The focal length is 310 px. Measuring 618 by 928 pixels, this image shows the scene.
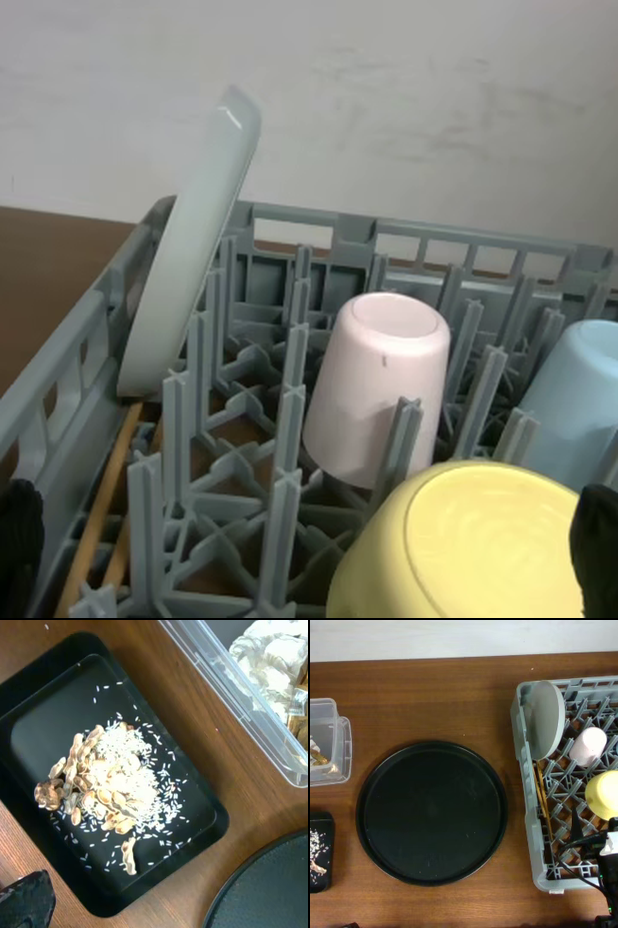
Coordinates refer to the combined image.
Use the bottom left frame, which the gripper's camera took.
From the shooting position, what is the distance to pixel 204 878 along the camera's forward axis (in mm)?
374

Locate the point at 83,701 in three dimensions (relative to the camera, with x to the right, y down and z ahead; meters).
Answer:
(-0.081, -0.085, 0.382)

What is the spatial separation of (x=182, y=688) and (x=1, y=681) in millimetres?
213

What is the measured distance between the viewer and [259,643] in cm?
34.2

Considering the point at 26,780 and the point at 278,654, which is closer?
the point at 278,654

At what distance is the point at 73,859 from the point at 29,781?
10.5cm

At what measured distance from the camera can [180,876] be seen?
0.38 meters

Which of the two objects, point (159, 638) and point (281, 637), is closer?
point (281, 637)

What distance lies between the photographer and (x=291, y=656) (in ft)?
1.06

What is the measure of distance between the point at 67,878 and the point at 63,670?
23.8cm

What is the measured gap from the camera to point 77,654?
373 millimetres

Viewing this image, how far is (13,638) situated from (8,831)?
22.9 cm

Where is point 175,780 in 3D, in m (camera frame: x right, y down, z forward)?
(0.027, 0.009, 0.372)

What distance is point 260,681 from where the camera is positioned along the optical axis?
1.095 ft

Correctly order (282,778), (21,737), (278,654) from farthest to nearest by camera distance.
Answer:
1. (21,737)
2. (282,778)
3. (278,654)

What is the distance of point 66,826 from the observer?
0.39 meters

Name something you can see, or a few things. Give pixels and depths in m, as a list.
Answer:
- beige-and-brown food scraps (105, 781): 0.375 m

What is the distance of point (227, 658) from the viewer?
0.27 metres
